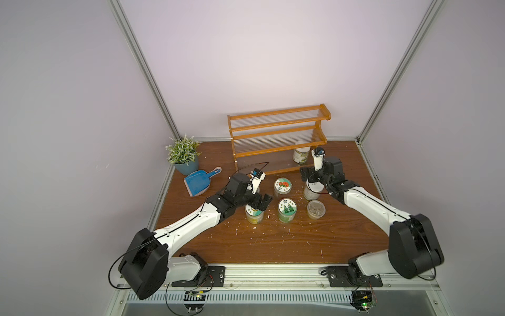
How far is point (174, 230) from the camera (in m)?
0.471
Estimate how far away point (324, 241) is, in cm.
83.5
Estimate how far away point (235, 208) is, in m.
0.631
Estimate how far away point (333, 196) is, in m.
0.649
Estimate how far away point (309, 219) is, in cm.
89.5
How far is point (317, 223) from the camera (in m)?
0.885
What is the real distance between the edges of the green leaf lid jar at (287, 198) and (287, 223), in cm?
11.2
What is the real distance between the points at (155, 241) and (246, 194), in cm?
33.7
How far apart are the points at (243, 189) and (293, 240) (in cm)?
38.2
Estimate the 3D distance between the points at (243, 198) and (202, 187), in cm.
39.1
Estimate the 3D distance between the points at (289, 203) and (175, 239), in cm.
52.8
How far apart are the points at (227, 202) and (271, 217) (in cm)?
35.9
